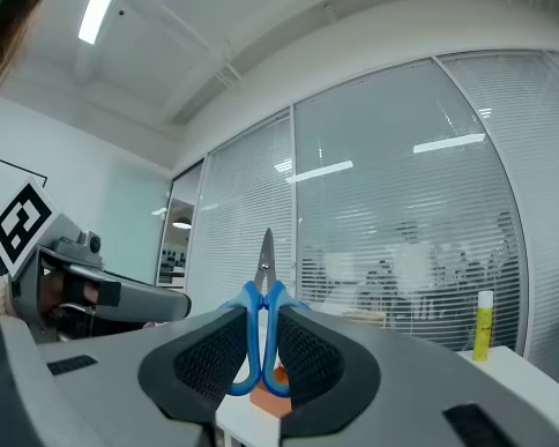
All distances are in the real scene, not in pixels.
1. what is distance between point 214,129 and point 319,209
Around 1581 millimeters.
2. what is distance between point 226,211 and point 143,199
Around 1381 millimeters.
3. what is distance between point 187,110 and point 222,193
Around 1849 millimeters.
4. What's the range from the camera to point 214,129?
Around 1723 millimeters.
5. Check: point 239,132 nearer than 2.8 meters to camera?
yes
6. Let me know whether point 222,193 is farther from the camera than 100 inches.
no
